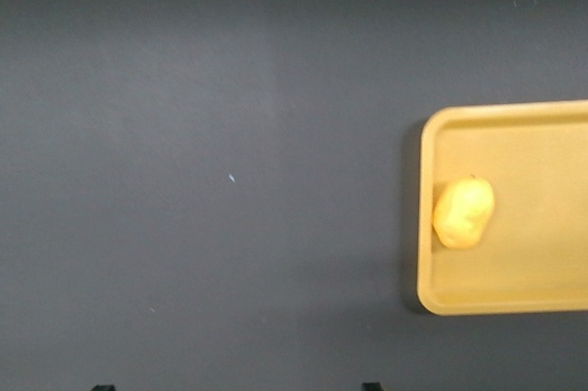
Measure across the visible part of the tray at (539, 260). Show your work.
Real size ≈ 26.1 cm
Edge pixels: (512, 105), (512, 312)
Size in the image = 312 - 105 = 207 px
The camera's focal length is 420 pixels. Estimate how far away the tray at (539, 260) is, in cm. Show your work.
Depth = focal length · real size / size in the image = 420 · 26.1 / 207 = 53.0 cm
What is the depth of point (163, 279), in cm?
58.1
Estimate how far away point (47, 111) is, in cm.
53.7
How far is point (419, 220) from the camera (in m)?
0.549
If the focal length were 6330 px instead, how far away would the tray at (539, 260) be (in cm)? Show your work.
Depth = focal length · real size / size in the image = 6330 · 26.1 / 207 = 798.1 cm
